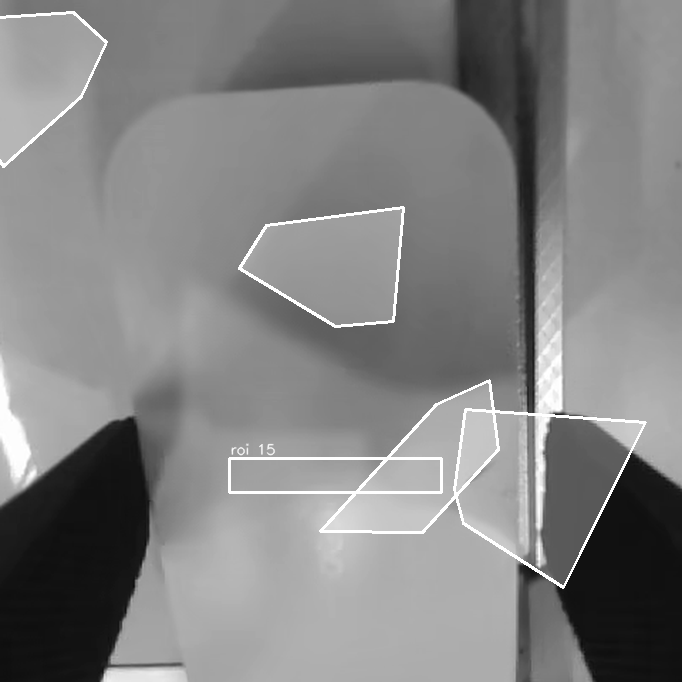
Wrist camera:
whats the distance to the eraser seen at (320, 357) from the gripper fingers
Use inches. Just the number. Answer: 1.0
